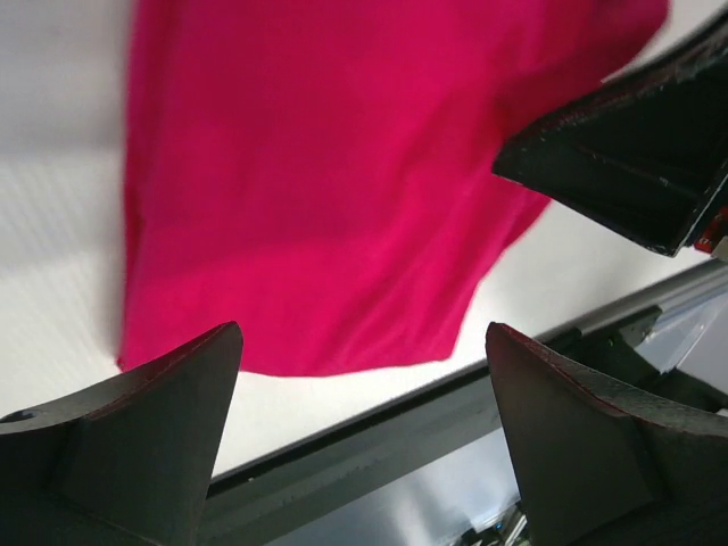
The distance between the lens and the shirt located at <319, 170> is 19.7 cm.
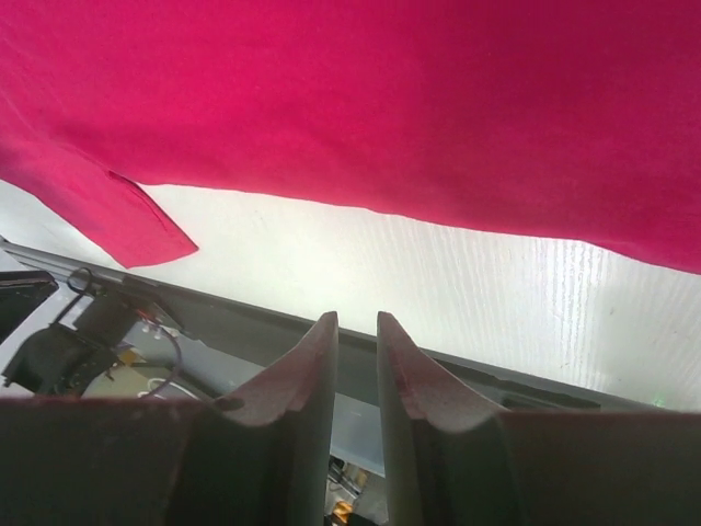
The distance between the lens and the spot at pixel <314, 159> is 20.7 cm.
